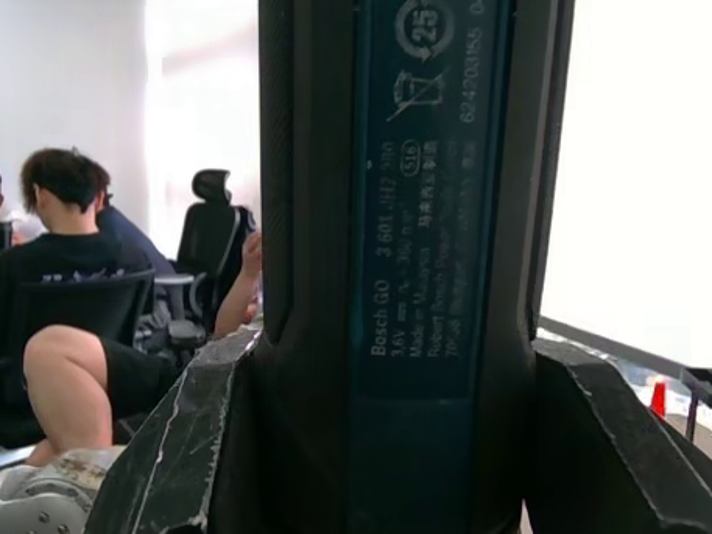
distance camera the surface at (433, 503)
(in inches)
Maybe 2.9 inches.
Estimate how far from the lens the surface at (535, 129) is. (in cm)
About 6.5 centimeters.
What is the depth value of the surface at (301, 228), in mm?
I'd say 66 millimeters.
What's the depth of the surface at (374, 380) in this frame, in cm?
6.8 centimeters from the camera.
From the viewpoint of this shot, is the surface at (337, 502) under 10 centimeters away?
Yes.
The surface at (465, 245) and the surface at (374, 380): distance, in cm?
About 1.8 centimeters apart.
